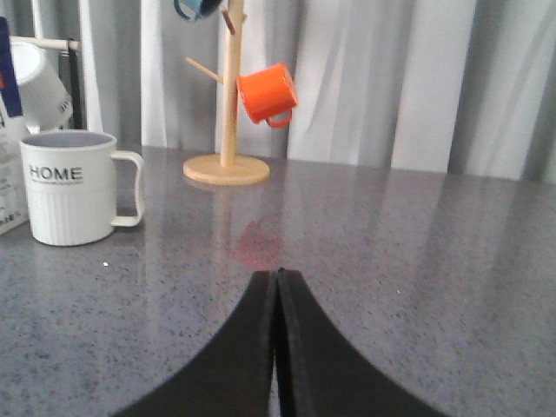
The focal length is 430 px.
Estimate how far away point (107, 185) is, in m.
0.41
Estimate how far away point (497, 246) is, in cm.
47.4
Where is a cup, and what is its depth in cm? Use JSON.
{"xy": [68, 164], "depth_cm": 38.1}
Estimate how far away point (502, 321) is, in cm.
33.8
